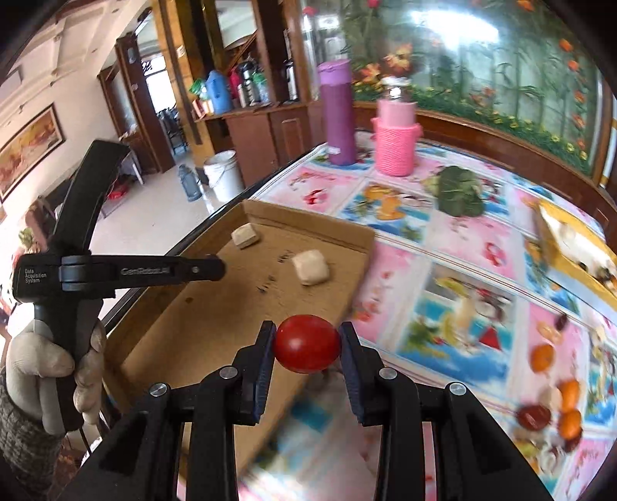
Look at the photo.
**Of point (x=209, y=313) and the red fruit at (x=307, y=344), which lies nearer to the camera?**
The red fruit at (x=307, y=344).

